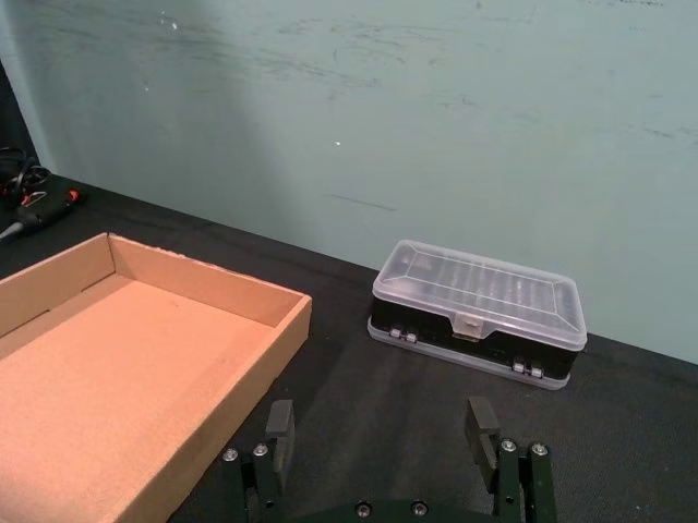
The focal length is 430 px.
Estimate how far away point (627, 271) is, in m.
0.597
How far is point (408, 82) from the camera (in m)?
0.608
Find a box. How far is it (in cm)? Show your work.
Pixel: (507, 320)
Endpoints: (374, 283), (585, 340)
Size in pixels = sqrt((585 - 374)^2 + (340 - 283)^2) = 219 px
True size: about 15.3 cm
Depth = focal length * true size / size in pixels = 430 * 15.3 / 219 = 30.0 cm
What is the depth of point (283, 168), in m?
0.760
